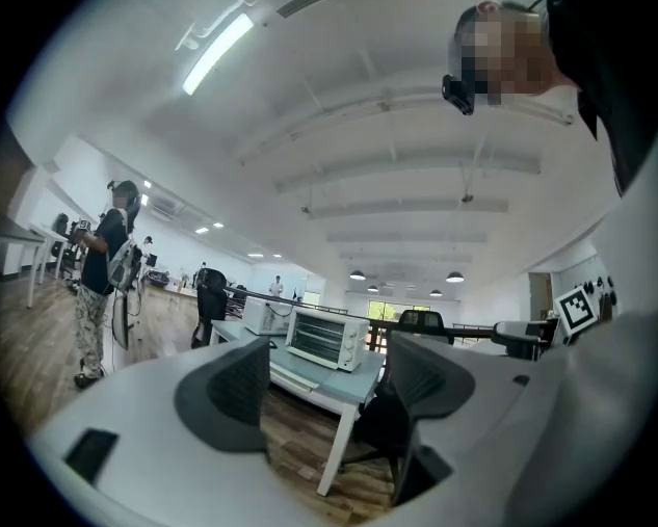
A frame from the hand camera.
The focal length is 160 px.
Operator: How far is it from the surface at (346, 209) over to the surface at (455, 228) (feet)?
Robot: around 10.5 feet
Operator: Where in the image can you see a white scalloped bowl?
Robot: The camera can't see the white scalloped bowl from here.
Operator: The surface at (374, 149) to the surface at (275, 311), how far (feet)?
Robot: around 9.4 feet
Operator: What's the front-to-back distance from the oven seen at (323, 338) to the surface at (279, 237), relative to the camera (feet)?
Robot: around 10.4 feet
